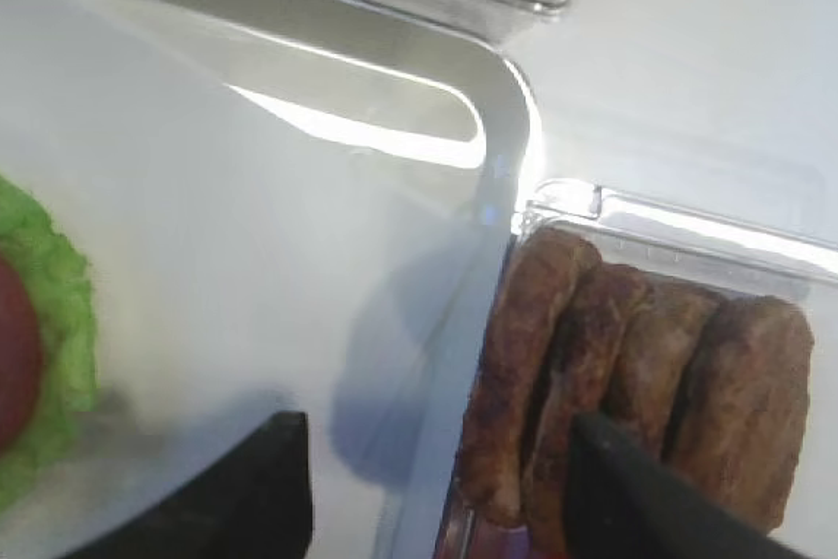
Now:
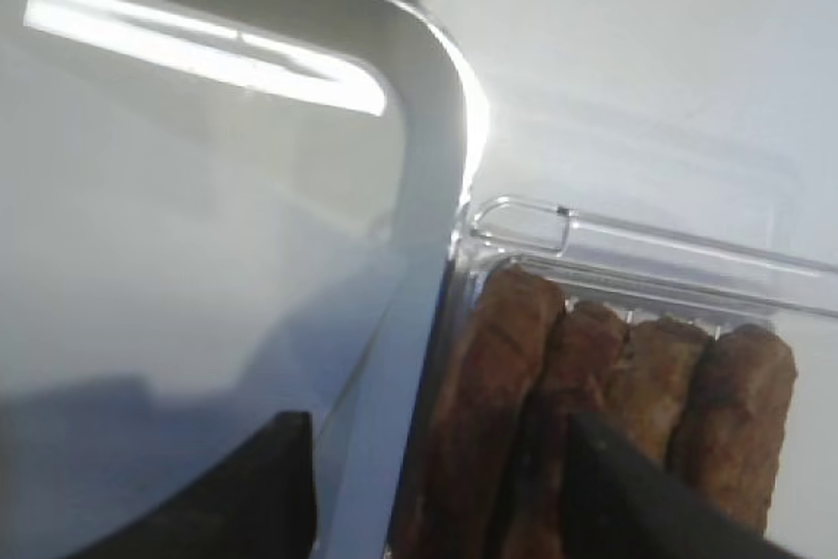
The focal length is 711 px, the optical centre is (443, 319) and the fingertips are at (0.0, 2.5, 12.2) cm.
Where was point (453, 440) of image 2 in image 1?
[503, 328]
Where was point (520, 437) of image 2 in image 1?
[555, 339]
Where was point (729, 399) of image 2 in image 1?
[734, 337]
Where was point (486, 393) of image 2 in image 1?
[528, 297]
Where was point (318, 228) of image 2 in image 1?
[417, 210]
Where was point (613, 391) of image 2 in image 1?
[636, 325]
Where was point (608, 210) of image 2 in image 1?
[641, 190]
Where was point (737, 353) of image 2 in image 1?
[746, 308]
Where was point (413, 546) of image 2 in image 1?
[473, 404]
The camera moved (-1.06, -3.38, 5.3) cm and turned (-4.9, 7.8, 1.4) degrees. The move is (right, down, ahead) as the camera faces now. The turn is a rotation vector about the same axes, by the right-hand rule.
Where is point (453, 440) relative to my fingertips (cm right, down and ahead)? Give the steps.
Match in image 1: (503, 328)
Lens distortion: small
Without the rotation = (503, 328) rotated by (4.9, -7.8, -1.4) degrees = (405, 267)
Parallax in y = 267 - 440 = -173 px
Pixels from centre = 267 - 319 = -52 px
Depth = (focal length × move down - pixels from centre × move ahead) / parallax = (711 × (-3.38) - (-52) × 5.3) / (-173) = (-2403.18 - (-275.6)) / (-173) = -2127.58 / (-173) = 12.3 cm
Right of the camera = (x - centre x) × depth / focal length = (453 - 443) × 12.3 / 711 = 0.2 cm
Down from the camera = (y - centre y) × depth / focal length = (440 - 319) × 12.3 / 711 = 2.1 cm
Offset = (right, down, depth) - fingertips = (0.2, 2.1, 12.3) - (0.0, 2.5, 12.2) = (0.2, -0.4, 0.1) cm
Between the fingers? yes
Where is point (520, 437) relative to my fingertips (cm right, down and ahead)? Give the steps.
Match in image 1: (555, 339)
Lens distortion: small
Without the rotation = (555, 339) rotated by (4.9, -7.8, -1.4) degrees = (457, 277)
Parallax in y = 277 - 437 = -160 px
Pixels from centre = 277 - 319 = -42 px
Depth = (focal length × move down - pixels from centre × move ahead) / parallax = (711 × (-3.38) - (-42) × 5.3) / (-160) = (-2403.18 - (-222.6)) / (-160) = -2180.58 / (-160) = 13.6 cm
Right of the camera = (x - centre x) × depth / focal length = (520 - 443) × 13.6 / 711 = 1.5 cm
Down from the camera = (y - centre y) × depth / focal length = (437 - 319) × 13.6 / 711 = 2.3 cm
Offset = (right, down, depth) - fingertips = (1.5, 2.3, 13.6) - (0.0, 2.5, 12.2) = (1.5, -0.2, 1.4) cm
Between the fingers? maybe
